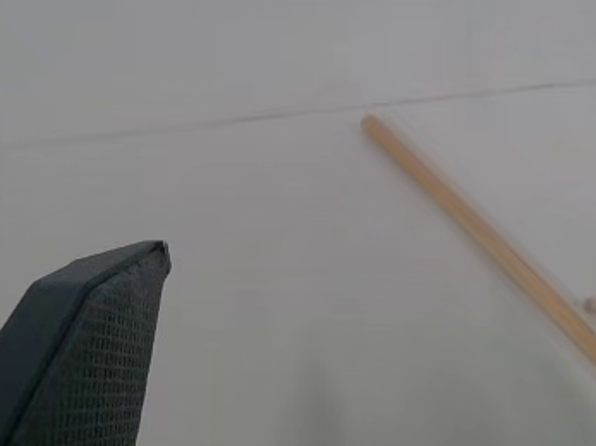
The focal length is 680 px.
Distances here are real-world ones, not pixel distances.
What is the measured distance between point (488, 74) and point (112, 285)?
0.27m

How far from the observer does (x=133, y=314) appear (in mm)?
88

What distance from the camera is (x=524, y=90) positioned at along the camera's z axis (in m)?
0.31

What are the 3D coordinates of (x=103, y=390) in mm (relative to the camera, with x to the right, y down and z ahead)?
(-21, 19, 77)

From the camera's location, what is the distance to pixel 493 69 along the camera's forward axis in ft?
1.05

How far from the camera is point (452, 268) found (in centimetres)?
23.3

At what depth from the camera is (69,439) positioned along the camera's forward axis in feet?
0.22

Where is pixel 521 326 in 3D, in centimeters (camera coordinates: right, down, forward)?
(7.1, 3.3, 21.3)

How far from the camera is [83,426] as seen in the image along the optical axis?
7.1 cm

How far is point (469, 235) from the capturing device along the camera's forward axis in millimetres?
244

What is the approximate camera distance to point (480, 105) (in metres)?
0.30

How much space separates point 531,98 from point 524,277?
0.358 feet

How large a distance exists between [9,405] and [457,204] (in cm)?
21.4

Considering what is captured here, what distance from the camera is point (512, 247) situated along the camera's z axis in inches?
9.36

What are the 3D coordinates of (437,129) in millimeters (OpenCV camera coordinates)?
(60, -40, 290)
